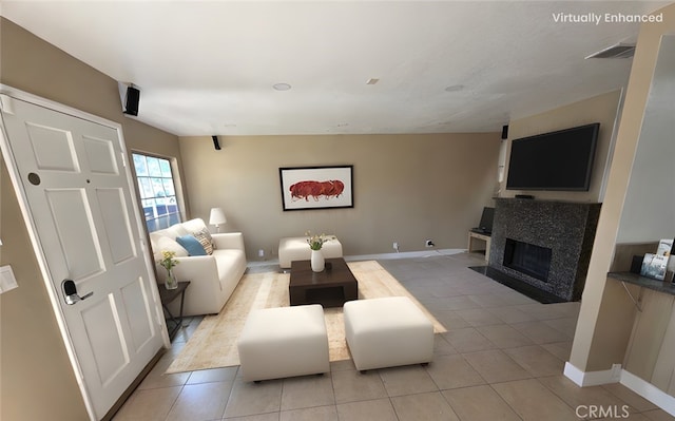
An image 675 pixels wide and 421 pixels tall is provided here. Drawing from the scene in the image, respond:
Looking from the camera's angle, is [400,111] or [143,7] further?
[400,111]

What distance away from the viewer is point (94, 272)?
1.48 m

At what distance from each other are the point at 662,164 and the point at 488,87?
54.2 inches

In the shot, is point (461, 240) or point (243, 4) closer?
point (243, 4)

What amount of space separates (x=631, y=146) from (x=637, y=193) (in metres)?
0.31

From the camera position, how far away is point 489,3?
1.14 m

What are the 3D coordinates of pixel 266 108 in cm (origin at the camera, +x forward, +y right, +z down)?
(262, -85, -123)

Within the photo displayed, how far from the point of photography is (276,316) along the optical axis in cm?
192

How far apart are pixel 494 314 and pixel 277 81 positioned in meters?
3.36

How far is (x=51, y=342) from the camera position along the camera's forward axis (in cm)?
122

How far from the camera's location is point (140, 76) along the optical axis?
177cm

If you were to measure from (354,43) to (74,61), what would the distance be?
6.21ft

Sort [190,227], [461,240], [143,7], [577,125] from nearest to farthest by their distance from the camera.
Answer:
[143,7] < [577,125] < [190,227] < [461,240]

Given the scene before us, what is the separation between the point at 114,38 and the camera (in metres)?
1.31

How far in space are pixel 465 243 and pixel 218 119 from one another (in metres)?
5.26

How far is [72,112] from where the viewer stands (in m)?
1.41

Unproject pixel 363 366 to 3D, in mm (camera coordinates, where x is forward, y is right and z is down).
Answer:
(1746, 207, 1248)

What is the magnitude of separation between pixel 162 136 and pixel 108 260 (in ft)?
8.61

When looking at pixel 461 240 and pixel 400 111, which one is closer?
pixel 400 111

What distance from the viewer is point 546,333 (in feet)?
7.14

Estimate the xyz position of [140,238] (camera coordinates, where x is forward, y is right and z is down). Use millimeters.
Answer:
(1943, -1750, 253)

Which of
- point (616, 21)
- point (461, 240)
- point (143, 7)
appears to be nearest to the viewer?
point (143, 7)

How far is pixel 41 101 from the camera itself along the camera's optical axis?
123 centimetres
